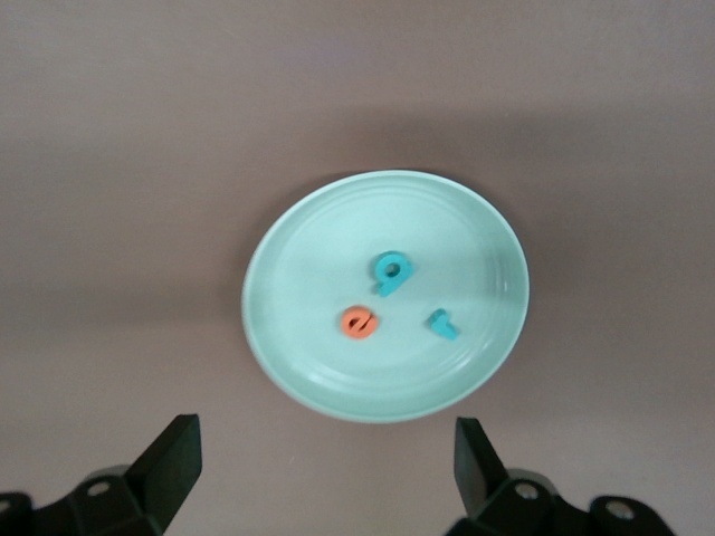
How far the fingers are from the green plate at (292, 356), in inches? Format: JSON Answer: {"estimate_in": 6.7}
